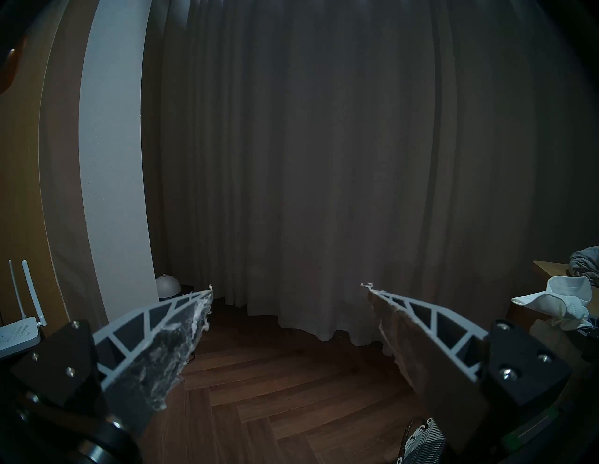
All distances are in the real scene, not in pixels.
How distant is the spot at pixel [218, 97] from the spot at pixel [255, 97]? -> 288 mm
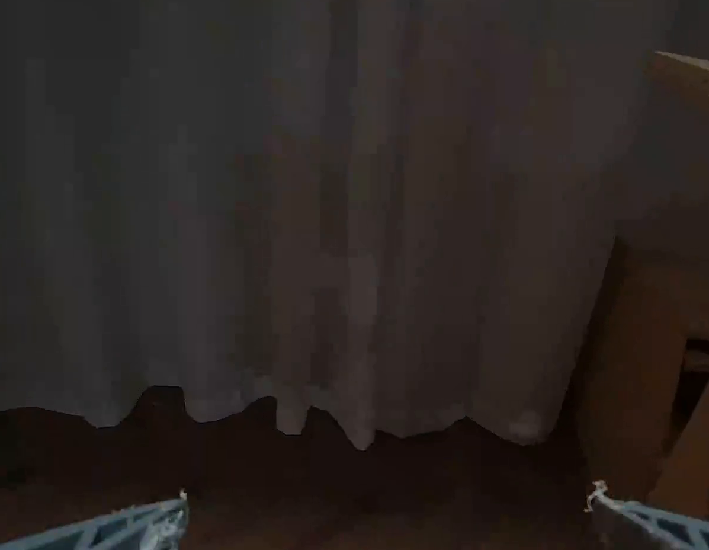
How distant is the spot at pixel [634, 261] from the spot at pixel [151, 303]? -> 858 mm
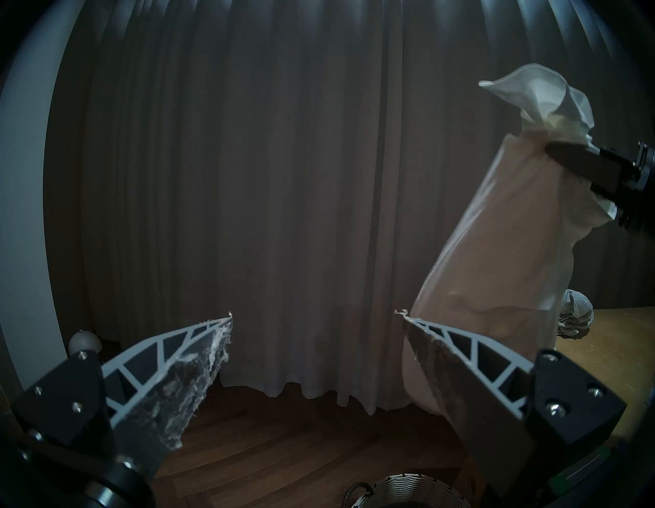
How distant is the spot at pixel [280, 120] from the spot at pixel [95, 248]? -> 1349 mm
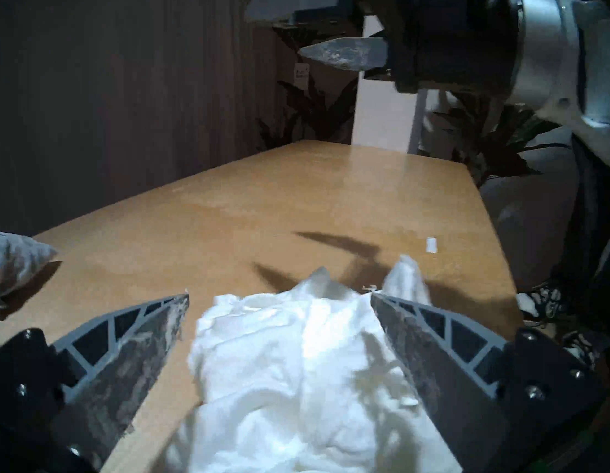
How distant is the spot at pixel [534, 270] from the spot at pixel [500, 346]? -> 2145 mm
